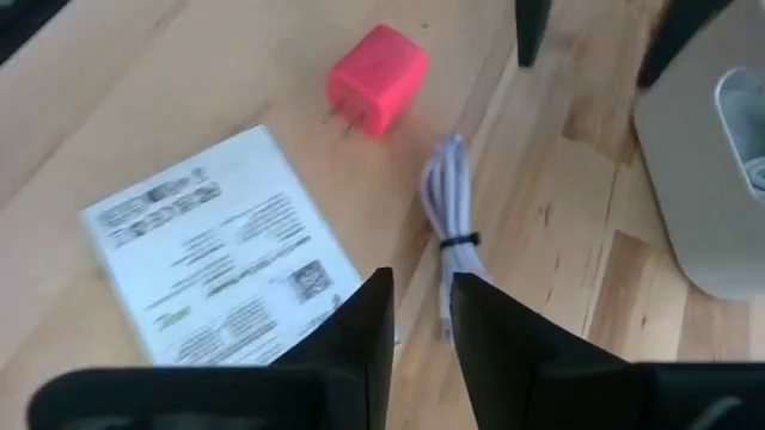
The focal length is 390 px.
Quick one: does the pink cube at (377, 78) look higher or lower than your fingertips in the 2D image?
The pink cube at (377, 78) is higher in the 2D image.

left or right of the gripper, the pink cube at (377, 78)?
Left, that's it.

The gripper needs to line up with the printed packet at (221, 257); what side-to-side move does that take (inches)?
3.1 in to the left to line up with the printed packet at (221, 257).

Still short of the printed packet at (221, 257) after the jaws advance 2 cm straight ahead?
yes

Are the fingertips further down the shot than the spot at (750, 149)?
Yes.

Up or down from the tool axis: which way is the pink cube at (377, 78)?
For pointing at the pink cube at (377, 78), the required vertical shift in the gripper's own frame is up.

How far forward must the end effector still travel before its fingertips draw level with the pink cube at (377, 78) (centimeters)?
Around 8.8 cm forward.

